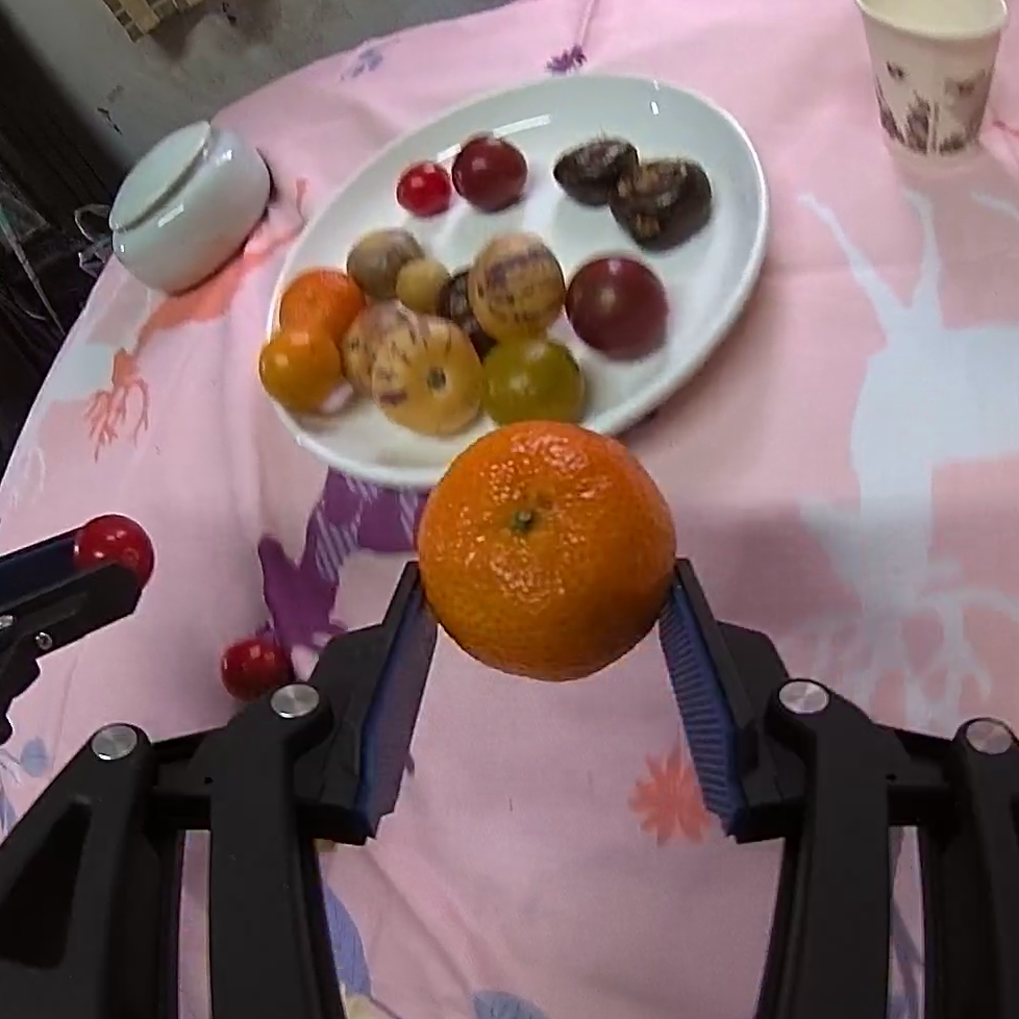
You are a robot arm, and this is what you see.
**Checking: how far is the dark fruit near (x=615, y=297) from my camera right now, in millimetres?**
The camera is 232 millimetres from the dark fruit near (x=615, y=297).

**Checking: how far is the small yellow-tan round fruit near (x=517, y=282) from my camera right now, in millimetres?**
The camera is 231 millimetres from the small yellow-tan round fruit near (x=517, y=282).

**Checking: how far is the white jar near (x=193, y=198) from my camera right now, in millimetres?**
The camera is 382 millimetres from the white jar near (x=193, y=198).

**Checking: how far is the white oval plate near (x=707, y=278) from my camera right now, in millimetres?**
The camera is 261 millimetres from the white oval plate near (x=707, y=278).

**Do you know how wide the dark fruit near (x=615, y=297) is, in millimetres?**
I'd put it at 39 millimetres.

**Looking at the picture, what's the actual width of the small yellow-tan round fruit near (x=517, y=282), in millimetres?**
The small yellow-tan round fruit near (x=517, y=282): about 37 millimetres.

